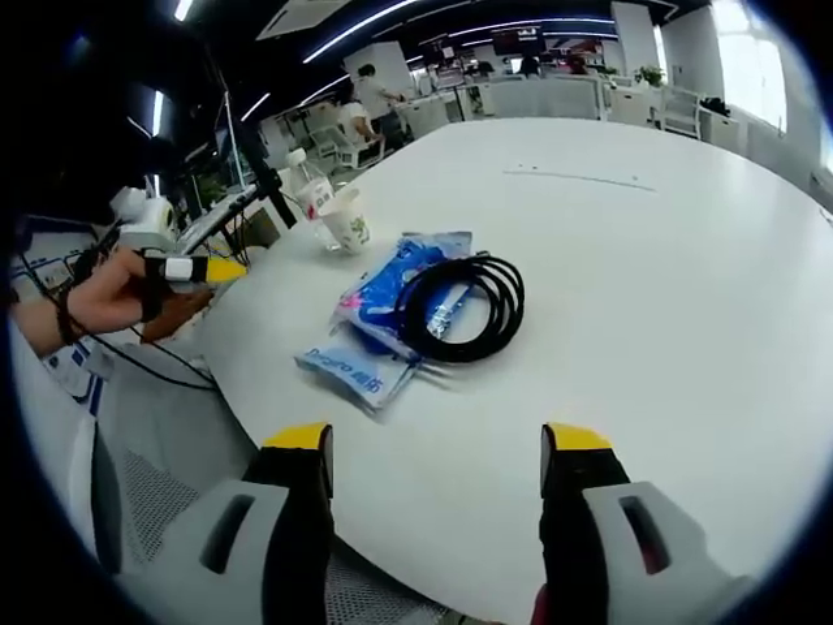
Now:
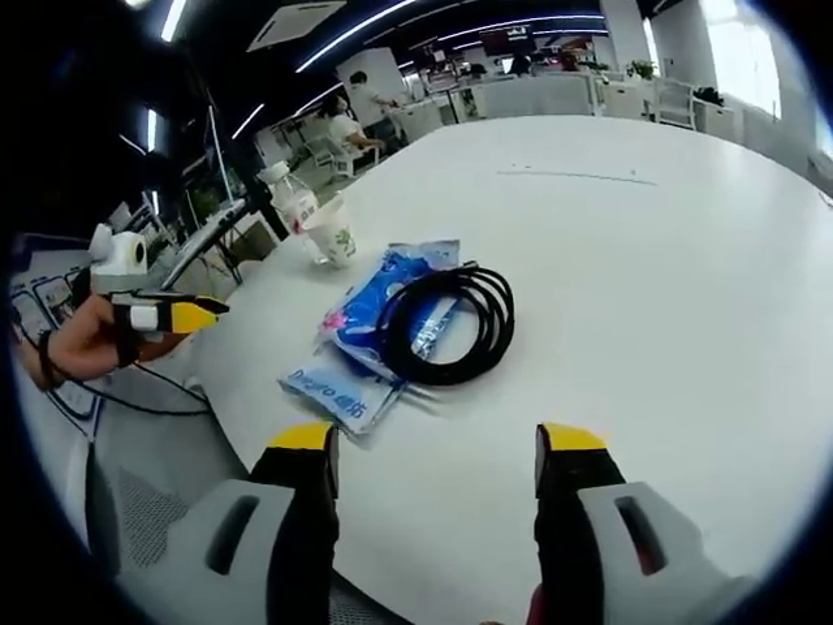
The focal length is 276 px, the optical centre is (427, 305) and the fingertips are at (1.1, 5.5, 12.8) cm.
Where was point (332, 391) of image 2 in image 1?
[349, 367]
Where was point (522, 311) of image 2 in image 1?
[531, 302]
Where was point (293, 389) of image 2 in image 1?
[309, 366]
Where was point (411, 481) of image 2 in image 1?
[426, 454]
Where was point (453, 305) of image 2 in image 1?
[466, 291]
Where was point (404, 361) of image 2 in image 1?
[419, 340]
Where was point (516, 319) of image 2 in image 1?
[525, 307]
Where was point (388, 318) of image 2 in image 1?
[405, 301]
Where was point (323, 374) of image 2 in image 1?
[339, 352]
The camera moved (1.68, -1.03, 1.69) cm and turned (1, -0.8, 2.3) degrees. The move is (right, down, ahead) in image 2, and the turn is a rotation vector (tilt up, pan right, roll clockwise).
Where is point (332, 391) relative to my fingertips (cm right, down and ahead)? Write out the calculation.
In image 1: (349, 367)
Lens distortion: too large to triangulate
Depth ≈ 21.4 cm
Right of the camera ≈ -8.0 cm
Down from the camera ≈ 7.3 cm
Offset = (right, down, depth) − fingertips = (-8.0, 7.3, 21.4) − (1.1, 5.5, 12.8) = (-9.1, 1.8, 8.6) cm
Between the fingers? no
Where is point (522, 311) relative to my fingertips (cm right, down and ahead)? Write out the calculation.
In image 1: (531, 302)
Lens distortion: too large to triangulate
Depth ≈ 22.9 cm
Right of the camera ≈ 8.2 cm
Down from the camera ≈ 0.6 cm
Offset = (right, down, depth) − fingertips = (8.2, 0.6, 22.9) − (1.1, 5.5, 12.8) = (7.1, -4.9, 10.1) cm
Between the fingers? no
